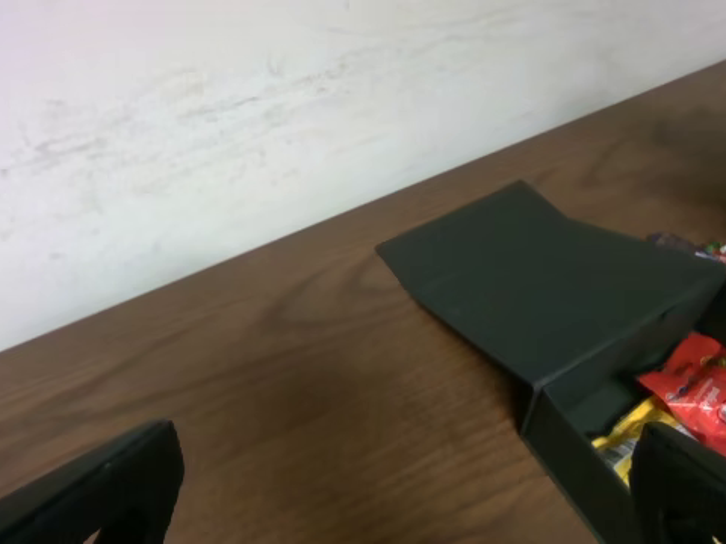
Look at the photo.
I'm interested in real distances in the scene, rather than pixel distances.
Next, the distance between the point at column 487, row 491 and the point at column 328, row 390.
15.4 cm
What's the z-distance of the point at column 409, row 381 from the camera?
42.5 cm
How far into the scene is the point at column 487, row 491, counting from the camera?
36.0 cm
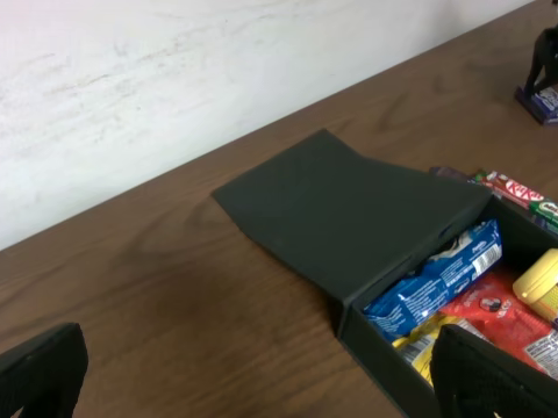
Next, the distance between the point at column 342, row 192 and the point at column 74, row 17.
34.5 cm
What's the z-distance of the point at column 465, row 318 from the camera?
35.7 cm
How far into the scene is the point at column 163, row 138, counting from the camera?
50.9 cm
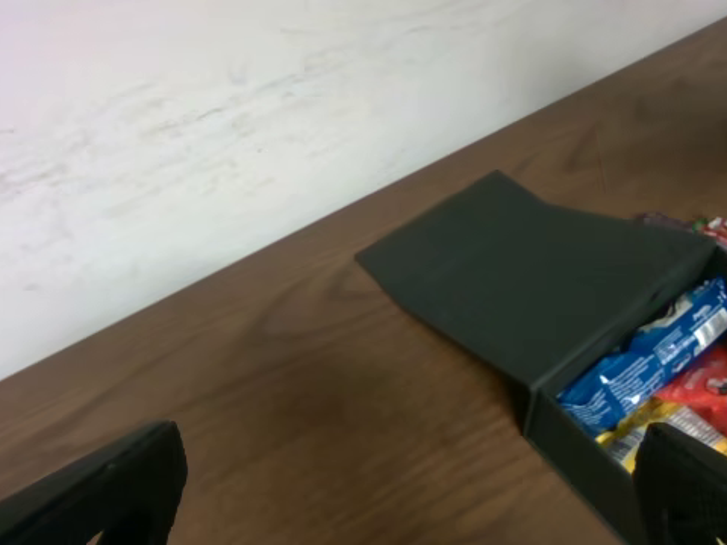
Next, the distance between the point at column 415, row 377 and the point at column 81, row 135.
33.7 cm
What's the z-distance of the point at column 650, row 436 from the camera?
8.6 cm
How far into the scene is the point at column 73, row 249, counting from the camera?
46.7 cm
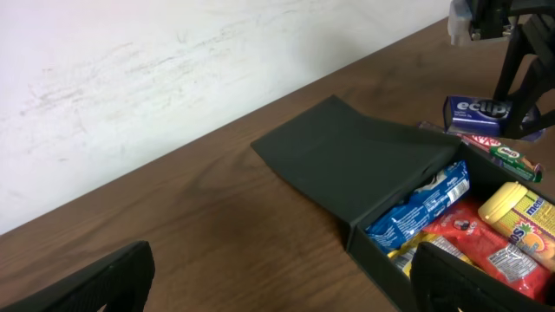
Next, the distance between the point at column 213, row 292 and the point at column 436, row 221.
29.8 cm
What's the z-distance of the point at column 436, row 221 from the camera?
35.3 cm
How far into the scene is the point at column 174, row 133, counting from the camera?
51.4 cm
